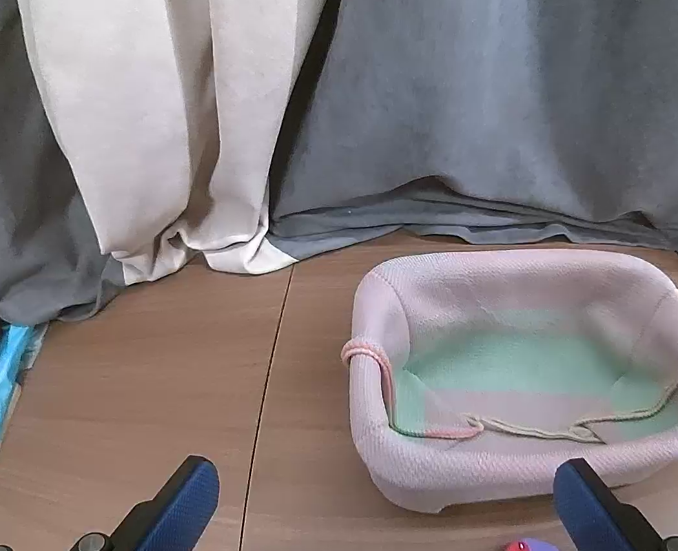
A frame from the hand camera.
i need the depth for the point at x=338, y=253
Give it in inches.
17.8 in.
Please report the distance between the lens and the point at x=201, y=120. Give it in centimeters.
34.0 cm.
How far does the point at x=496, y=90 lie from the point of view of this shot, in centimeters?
35.9 cm.
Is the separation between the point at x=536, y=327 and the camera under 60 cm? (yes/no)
Yes.
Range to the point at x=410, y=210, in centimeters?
45.8 cm.
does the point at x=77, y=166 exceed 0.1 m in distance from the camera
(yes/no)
Yes.
